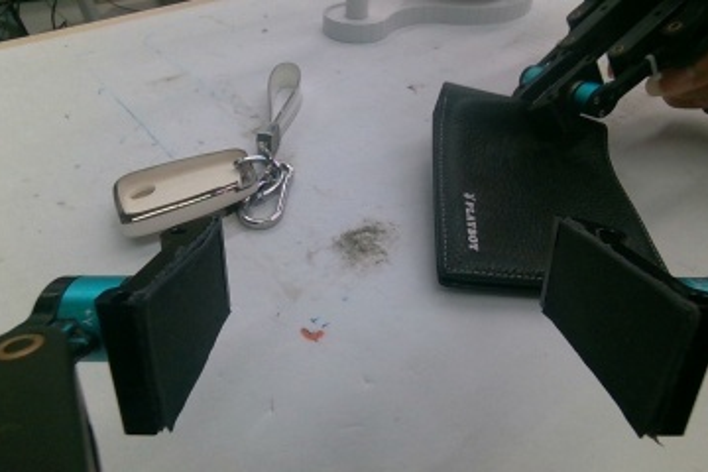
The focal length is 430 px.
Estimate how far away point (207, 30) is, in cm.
37.3
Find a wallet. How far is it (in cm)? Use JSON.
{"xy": [524, 172], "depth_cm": 21.9}
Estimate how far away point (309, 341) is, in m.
0.167
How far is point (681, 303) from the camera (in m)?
0.067
